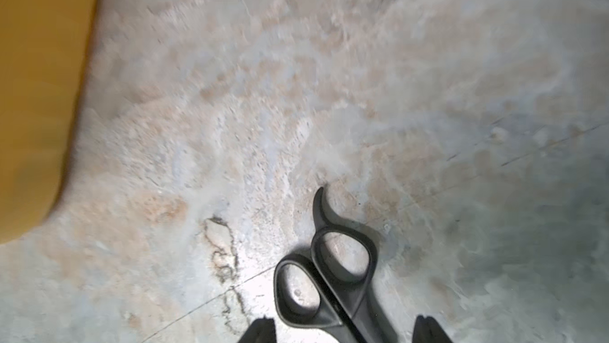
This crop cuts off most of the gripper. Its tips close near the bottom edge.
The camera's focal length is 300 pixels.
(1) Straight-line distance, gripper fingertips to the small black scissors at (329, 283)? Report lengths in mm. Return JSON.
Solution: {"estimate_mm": 44}
